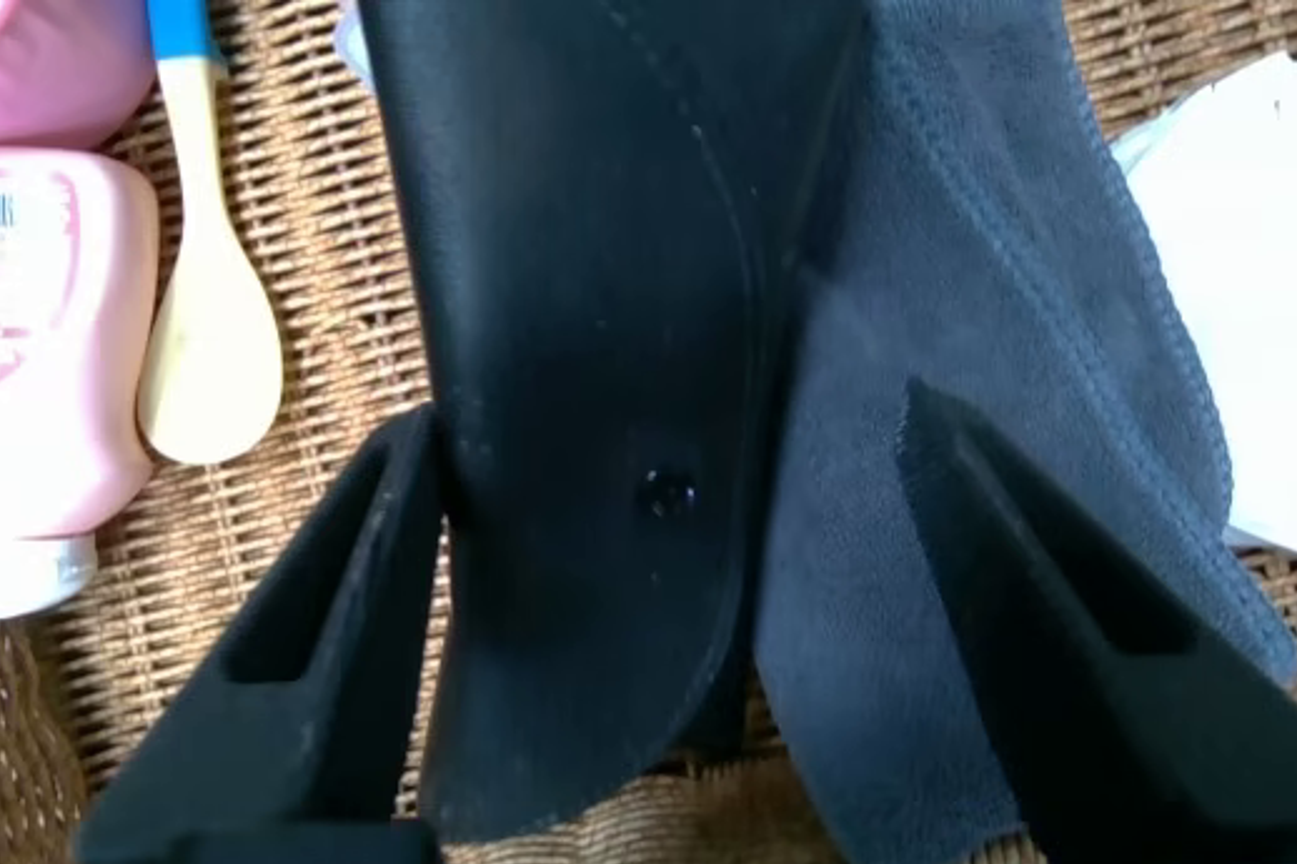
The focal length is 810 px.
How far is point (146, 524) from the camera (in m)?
0.22
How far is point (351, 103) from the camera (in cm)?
21.2
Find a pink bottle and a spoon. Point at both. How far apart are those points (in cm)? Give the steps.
Pink bottle: pixel (36, 326), depth ≈ 18.9 cm
Spoon: pixel (209, 326), depth ≈ 20.8 cm
Difference across the image ≈ 3.2 cm
Depth difference = 20.8 − 18.9 = 1.9 cm
Distance = √(difference across the image² + depth difference²) = √(3.2² + 1.9²) = 3.7 cm
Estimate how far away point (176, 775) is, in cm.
6.8
